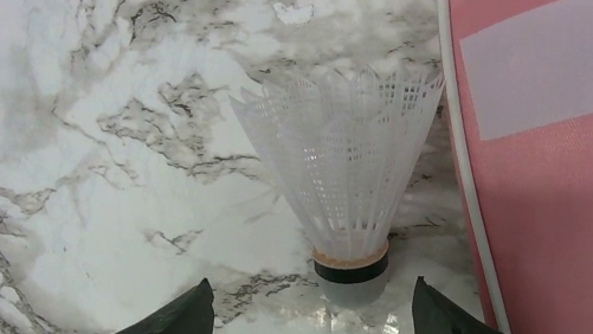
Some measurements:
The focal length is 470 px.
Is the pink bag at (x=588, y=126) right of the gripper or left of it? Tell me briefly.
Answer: I'd say right.
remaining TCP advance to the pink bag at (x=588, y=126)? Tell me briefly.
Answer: Around 1.2 cm to go.
